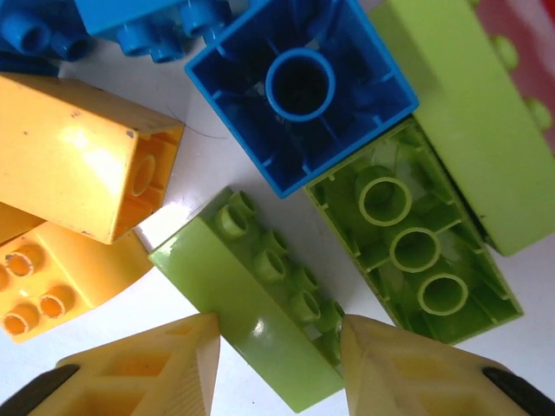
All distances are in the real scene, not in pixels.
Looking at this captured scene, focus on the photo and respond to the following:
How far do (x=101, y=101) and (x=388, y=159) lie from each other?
0.08 metres

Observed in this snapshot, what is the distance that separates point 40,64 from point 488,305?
14.9 centimetres

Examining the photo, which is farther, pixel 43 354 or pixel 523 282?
pixel 43 354

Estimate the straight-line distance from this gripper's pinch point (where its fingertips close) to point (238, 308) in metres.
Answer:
0.01

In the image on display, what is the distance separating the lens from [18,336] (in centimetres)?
11.4

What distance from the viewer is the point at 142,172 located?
96mm

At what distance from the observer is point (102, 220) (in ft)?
0.28

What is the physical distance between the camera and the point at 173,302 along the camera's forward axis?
12.9cm

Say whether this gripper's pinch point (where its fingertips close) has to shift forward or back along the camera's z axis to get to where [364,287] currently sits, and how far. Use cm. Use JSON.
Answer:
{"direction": "forward", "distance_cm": 2.6}

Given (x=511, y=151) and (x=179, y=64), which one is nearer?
(x=511, y=151)

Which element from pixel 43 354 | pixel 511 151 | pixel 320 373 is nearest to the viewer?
pixel 511 151

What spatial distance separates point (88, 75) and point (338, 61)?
0.256 ft

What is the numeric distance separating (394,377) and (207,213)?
0.183ft

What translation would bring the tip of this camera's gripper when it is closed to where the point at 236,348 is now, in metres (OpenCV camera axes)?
(-0.012, 0.006, 0.001)

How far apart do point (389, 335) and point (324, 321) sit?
0.03 meters

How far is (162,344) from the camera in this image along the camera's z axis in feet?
0.24

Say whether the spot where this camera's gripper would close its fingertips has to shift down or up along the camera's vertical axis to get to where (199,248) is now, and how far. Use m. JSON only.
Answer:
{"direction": "up", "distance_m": 0.023}

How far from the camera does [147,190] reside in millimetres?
105

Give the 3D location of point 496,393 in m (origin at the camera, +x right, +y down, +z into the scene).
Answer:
(0.037, 0.031, 0.057)

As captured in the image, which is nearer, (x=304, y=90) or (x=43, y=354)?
(x=304, y=90)

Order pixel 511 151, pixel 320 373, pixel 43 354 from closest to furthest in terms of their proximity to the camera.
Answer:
pixel 511 151, pixel 320 373, pixel 43 354

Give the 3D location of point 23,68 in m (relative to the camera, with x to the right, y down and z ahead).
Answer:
(-0.069, -0.039, 0.093)

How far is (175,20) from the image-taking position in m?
0.08

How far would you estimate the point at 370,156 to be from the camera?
0.334ft

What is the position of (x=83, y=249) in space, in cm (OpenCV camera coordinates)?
(-6.1, 1.3, 10.7)

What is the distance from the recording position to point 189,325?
0.270 ft

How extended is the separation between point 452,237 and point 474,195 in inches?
1.37
